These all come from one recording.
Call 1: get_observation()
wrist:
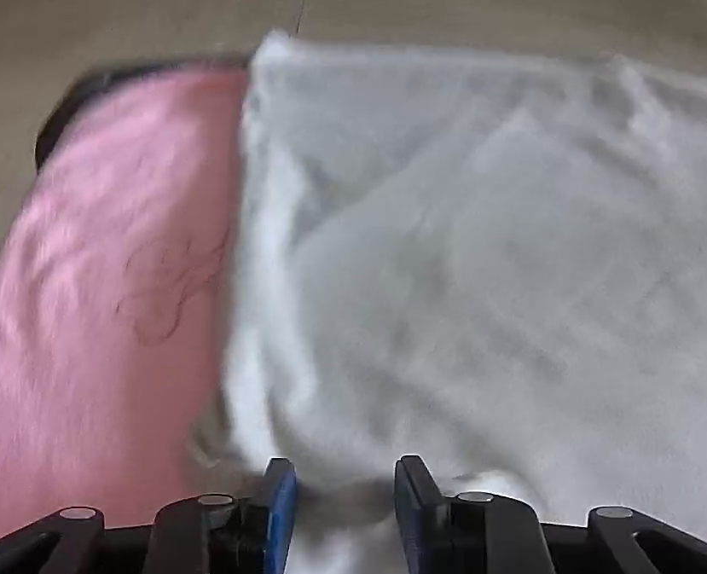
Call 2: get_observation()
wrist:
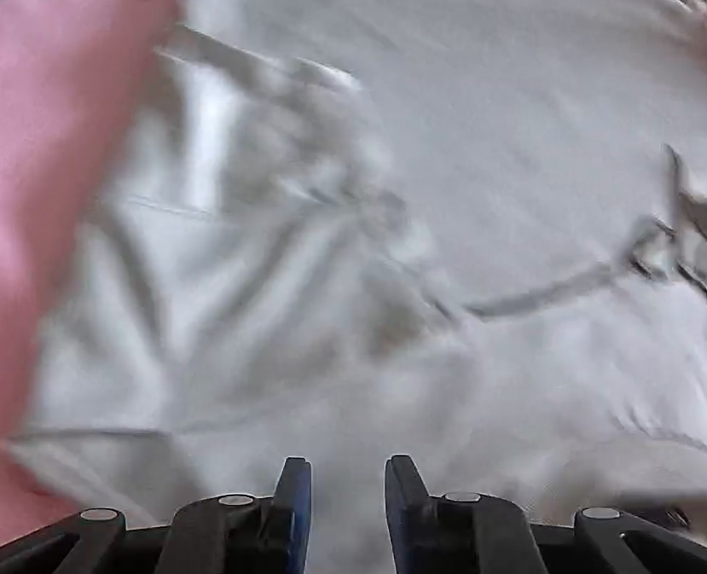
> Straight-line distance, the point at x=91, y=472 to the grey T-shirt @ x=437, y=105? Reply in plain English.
Approximately 21.2 centimeters.
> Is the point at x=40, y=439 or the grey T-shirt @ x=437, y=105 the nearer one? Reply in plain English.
The closer one is the point at x=40, y=439.
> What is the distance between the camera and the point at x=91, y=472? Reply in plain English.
Around 15.3 centimeters.
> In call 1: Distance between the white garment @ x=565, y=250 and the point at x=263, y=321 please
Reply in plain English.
Approximately 12.1 centimeters.
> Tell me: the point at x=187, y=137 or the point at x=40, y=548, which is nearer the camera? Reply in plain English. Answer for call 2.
That would be the point at x=40, y=548.
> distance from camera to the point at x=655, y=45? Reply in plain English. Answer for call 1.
Approximately 134.6 centimeters.
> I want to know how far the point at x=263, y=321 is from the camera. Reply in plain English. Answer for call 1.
I'd estimate 20.9 centimeters.
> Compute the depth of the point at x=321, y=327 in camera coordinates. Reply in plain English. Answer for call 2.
The camera is 19.7 centimeters from the point at x=321, y=327.
